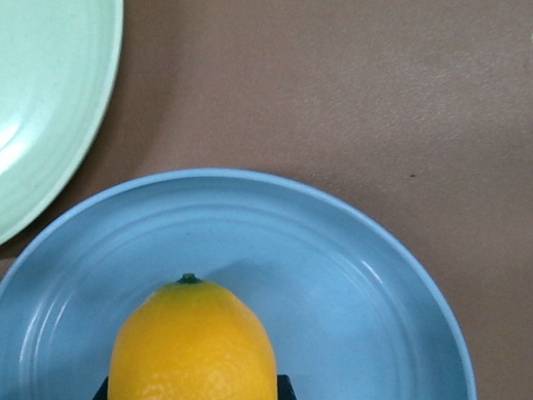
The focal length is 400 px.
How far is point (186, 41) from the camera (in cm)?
16.0
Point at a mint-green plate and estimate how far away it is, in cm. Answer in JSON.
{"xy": [2, 82], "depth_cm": 15.8}
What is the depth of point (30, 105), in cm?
15.7
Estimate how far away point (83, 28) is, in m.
0.144
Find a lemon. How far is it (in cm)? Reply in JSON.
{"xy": [192, 396], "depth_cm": 11.3}
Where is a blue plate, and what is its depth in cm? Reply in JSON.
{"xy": [360, 324], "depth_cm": 16.1}
